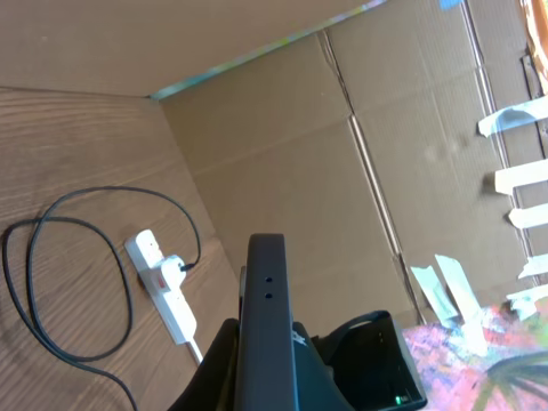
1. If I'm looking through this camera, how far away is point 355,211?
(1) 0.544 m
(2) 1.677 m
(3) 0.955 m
3
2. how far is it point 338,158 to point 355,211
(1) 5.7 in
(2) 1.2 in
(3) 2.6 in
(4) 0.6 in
1
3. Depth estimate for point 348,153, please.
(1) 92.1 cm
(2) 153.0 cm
1
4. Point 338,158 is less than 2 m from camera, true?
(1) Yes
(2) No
1
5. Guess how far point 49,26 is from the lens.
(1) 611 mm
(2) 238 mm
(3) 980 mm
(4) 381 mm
4
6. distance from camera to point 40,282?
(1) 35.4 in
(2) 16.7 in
2
